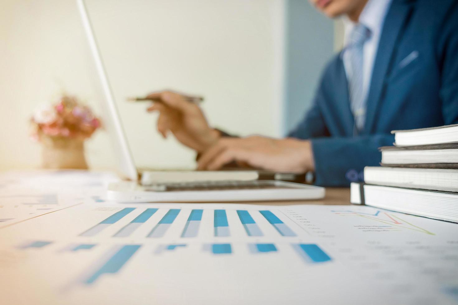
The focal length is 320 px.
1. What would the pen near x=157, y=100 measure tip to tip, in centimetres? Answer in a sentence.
Measured along its longest side, the pen near x=157, y=100 is about 12.5 centimetres.
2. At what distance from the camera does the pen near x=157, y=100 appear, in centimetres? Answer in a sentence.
The pen near x=157, y=100 sits 49.1 centimetres from the camera.
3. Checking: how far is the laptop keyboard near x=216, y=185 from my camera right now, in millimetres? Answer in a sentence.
The laptop keyboard near x=216, y=185 appears at a camera distance of 354 millimetres.
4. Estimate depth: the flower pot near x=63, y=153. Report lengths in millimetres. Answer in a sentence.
Measured from the camera, the flower pot near x=63, y=153 is 783 millimetres away.
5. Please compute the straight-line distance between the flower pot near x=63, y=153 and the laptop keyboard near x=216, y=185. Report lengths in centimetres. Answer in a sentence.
The straight-line distance between the flower pot near x=63, y=153 and the laptop keyboard near x=216, y=185 is 58.3 centimetres.
